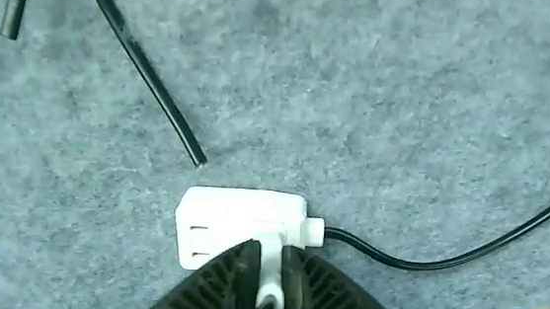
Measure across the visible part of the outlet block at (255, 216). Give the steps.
Physical size ~ 4.9 cm
Edge pixels: (177, 231), (306, 207)
Apparent size = sqrt((306 - 177)**2 + (231 - 207)**2) = 131 px
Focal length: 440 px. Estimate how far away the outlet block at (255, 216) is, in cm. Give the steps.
Depth = focal length * physical size / apparent size = 440 * 4.9 / 131 = 16.5 cm
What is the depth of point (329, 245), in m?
0.189
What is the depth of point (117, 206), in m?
0.186
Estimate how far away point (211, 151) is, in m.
0.175
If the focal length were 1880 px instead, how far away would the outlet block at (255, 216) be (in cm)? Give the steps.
Depth = focal length * physical size / apparent size = 1880 * 4.9 / 131 = 70.3 cm
